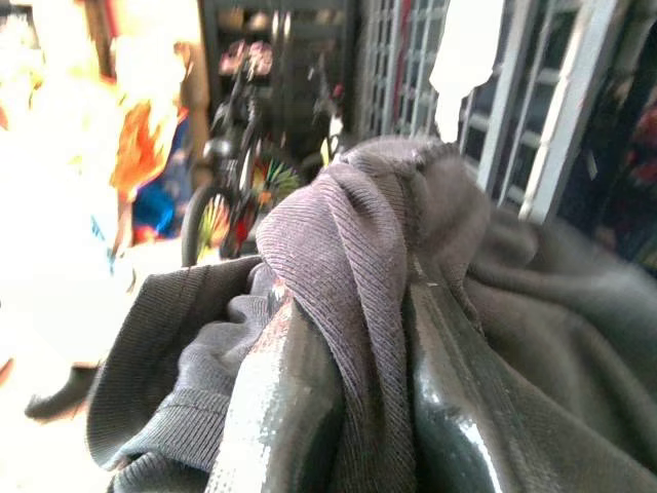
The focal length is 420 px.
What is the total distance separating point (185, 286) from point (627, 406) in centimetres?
11.8

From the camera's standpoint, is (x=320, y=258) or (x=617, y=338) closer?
(x=320, y=258)

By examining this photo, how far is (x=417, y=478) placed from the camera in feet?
0.200

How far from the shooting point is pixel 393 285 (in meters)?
0.068

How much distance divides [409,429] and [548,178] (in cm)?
90.7

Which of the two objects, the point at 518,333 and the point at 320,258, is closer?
the point at 320,258

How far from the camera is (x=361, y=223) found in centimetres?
7.4

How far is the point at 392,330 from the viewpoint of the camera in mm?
64

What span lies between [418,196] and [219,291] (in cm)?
6.8

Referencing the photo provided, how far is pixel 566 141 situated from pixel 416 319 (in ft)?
2.877

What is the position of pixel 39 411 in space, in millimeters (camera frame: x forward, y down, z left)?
(963, 394, 671)

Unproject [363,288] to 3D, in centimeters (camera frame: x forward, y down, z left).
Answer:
(6.7, 0.8, -0.6)

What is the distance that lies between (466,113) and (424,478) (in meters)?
1.139

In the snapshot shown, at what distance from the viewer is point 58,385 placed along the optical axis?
0.988 meters

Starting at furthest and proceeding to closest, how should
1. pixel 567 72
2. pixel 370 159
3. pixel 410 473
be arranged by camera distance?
pixel 567 72, pixel 370 159, pixel 410 473

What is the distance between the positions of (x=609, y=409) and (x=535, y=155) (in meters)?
0.917

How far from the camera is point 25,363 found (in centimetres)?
110.9

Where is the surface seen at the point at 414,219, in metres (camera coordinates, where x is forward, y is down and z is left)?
(0.093, -0.005, -0.019)

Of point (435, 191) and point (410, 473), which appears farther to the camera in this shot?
point (435, 191)

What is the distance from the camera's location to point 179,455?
0.241ft

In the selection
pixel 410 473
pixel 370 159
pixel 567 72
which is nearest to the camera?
pixel 410 473

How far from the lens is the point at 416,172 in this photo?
0.098 metres

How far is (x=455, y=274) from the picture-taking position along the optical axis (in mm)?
94
